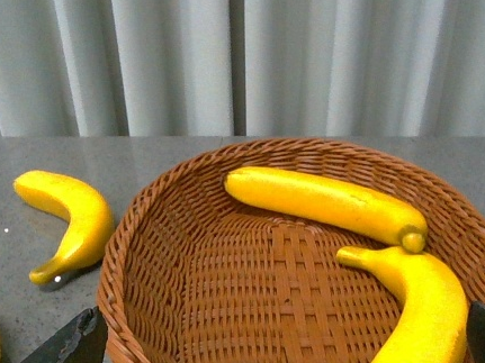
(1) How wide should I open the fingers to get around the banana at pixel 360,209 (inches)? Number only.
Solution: 1.5
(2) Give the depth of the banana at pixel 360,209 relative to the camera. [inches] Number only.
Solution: 14.4
